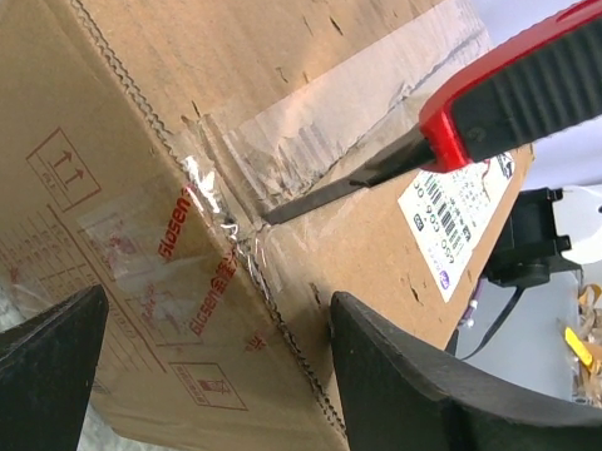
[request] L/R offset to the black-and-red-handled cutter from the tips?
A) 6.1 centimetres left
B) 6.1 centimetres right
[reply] B) 6.1 centimetres right
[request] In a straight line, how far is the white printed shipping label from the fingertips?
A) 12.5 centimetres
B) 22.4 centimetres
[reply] A) 12.5 centimetres
